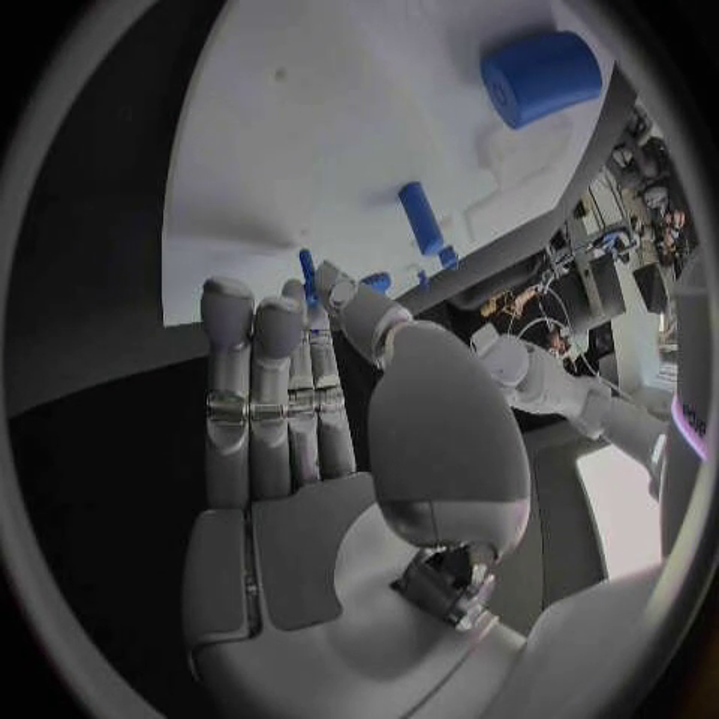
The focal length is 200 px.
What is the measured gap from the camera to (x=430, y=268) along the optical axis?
1.043ft

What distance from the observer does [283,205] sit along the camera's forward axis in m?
0.102

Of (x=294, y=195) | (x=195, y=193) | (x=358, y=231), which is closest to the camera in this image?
(x=195, y=193)

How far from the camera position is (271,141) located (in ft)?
0.210

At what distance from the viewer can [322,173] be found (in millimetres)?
92

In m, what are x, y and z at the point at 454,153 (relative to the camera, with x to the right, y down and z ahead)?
(0.069, -0.112, 0.100)

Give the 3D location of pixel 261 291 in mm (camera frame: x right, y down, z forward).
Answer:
(-92, -55, 186)

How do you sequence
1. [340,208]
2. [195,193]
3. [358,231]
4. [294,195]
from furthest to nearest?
1. [358,231]
2. [340,208]
3. [294,195]
4. [195,193]

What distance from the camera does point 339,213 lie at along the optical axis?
0.129 meters

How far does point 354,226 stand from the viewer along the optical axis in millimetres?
150

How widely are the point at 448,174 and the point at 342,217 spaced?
0.087 m

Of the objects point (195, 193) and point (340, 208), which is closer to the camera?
point (195, 193)

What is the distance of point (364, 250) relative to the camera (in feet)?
0.641

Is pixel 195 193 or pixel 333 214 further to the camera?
pixel 333 214

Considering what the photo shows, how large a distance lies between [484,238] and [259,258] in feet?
1.046

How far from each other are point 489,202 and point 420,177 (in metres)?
0.114

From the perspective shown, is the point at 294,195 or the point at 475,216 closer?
the point at 294,195

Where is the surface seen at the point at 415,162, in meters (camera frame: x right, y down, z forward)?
(0.040, -0.100, 0.101)

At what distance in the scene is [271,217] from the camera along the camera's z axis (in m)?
0.106

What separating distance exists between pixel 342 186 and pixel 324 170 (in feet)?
0.061

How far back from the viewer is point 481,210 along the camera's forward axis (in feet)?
0.578

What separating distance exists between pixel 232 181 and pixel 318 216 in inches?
2.48

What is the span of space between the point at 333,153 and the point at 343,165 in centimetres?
1.1
